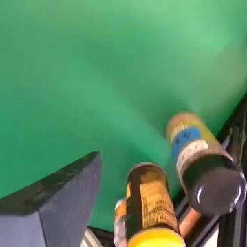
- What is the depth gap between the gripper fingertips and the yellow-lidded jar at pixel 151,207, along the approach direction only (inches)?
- approximately 3.0 in
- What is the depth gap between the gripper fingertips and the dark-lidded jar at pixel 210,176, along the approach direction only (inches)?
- approximately 1.9 in
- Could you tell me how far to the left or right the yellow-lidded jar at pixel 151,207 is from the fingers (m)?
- left by 0.016 m
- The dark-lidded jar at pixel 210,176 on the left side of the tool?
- no
